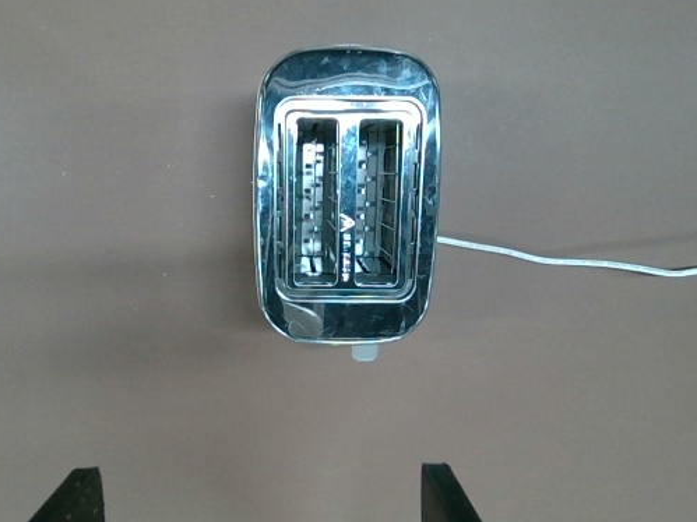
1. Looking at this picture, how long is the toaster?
9.6 inches
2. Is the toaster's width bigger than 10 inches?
No
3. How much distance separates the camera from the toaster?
17.6 inches
